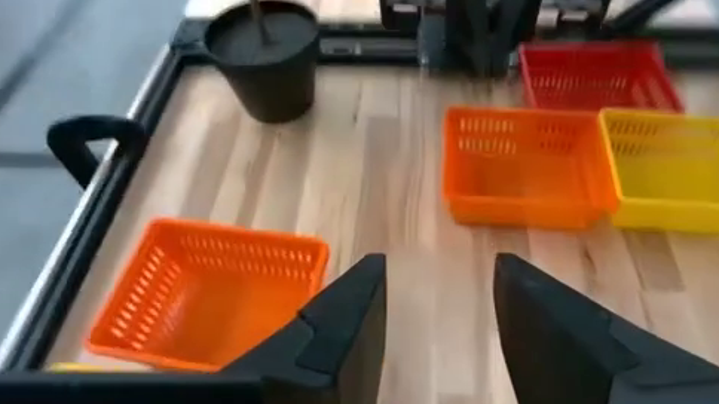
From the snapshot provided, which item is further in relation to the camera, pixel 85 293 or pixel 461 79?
pixel 461 79

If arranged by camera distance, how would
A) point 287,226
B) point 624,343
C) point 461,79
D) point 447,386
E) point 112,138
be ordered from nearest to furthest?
point 624,343 → point 447,386 → point 287,226 → point 112,138 → point 461,79

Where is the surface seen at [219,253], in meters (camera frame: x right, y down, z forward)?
(-0.118, 0.043, 0.423)

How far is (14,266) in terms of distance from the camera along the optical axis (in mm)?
1493

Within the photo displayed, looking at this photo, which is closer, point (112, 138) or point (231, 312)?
point (231, 312)

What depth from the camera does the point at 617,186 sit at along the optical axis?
40.7 cm

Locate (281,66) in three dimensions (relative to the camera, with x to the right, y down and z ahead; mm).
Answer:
(-76, -135, 484)

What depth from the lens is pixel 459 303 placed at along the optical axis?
0.41 m

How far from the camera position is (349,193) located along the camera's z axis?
1.628 feet

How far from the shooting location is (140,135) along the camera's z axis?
537 mm

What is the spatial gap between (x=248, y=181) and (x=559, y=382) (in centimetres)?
47.1

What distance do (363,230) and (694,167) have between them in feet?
1.17

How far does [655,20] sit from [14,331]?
791mm

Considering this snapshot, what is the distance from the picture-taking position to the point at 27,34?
7.354 ft

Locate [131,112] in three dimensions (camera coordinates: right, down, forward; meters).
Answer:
(-0.253, -0.101, 0.559)

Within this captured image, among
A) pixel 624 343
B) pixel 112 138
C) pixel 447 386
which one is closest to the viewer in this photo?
pixel 624 343

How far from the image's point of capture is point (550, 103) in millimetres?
549

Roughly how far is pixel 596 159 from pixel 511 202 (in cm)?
10.7

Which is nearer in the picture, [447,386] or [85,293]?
[447,386]

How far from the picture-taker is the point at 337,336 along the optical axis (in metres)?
0.07

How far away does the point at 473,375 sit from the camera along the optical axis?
376mm

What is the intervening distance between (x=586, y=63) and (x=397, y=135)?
0.24 metres

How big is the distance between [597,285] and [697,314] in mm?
84
